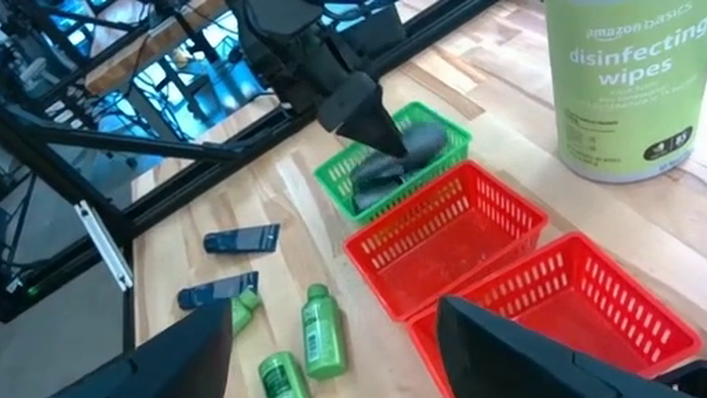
For someone facing the lens head-on, which arm, right or left, would have to reach across their body to touch the red basket located at (463, 227)? Format: JSON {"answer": "right"}
Once the photo is flipped left to right, which side of the frame holds the red basket located at (463, 227), left or right? Format: JSON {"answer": "left"}
